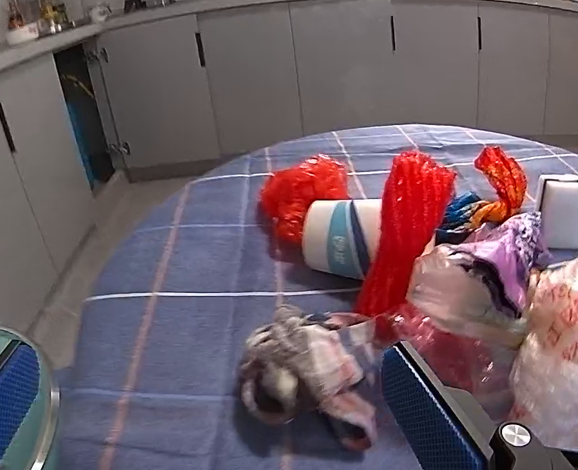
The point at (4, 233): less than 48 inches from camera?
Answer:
yep
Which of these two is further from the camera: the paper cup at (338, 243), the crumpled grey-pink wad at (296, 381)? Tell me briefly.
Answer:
Farther: the paper cup
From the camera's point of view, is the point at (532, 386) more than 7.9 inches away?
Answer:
nope
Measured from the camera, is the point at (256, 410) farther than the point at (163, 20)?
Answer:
nope
